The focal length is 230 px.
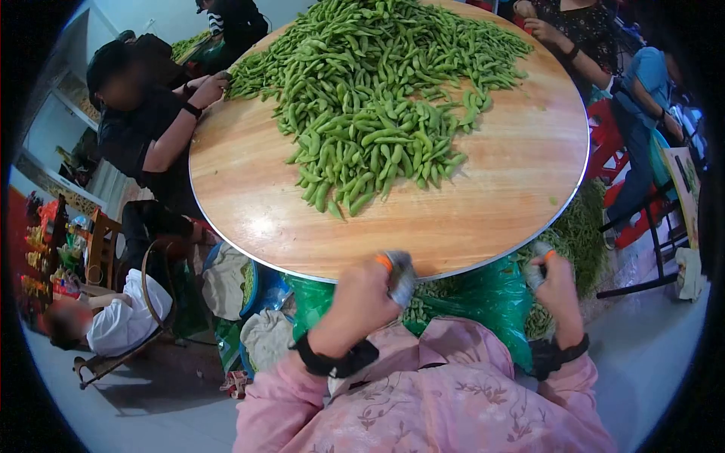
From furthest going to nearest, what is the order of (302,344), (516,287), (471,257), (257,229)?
(516,287) → (257,229) → (471,257) → (302,344)

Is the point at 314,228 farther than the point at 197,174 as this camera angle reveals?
No

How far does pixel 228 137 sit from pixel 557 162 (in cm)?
72.0

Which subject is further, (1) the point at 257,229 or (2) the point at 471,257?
(1) the point at 257,229

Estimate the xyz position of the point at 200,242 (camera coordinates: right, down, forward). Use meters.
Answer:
(-1.086, 0.135, 1.298)

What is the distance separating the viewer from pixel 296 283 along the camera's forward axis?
48.7cm

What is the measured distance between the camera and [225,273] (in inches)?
41.54

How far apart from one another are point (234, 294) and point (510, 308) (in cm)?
112.0

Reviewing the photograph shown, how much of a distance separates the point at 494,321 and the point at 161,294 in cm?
124.3

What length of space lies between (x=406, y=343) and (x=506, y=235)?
0.254 m

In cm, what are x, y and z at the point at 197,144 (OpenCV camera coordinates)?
(-46.0, -22.0, 50.7)

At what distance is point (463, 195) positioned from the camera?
1.040ft

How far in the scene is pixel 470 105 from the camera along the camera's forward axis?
358 mm

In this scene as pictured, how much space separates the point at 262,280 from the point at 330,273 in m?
0.932

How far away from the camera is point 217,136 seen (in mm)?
497

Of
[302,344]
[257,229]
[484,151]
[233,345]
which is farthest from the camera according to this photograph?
[233,345]

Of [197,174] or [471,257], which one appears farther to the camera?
[197,174]

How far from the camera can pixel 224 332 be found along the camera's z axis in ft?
2.924

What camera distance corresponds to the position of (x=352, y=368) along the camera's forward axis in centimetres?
27.3

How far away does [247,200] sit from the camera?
1.310 ft

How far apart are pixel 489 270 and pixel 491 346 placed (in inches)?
6.96

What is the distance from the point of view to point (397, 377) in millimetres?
257

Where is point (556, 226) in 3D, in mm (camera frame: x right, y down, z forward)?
(836, 19, 737)
